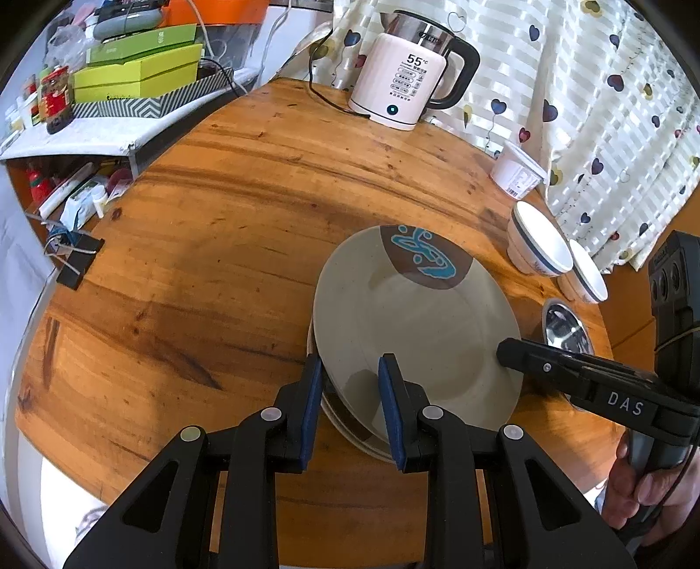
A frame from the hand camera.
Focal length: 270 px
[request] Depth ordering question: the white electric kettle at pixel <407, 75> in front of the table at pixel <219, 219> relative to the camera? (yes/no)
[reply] no
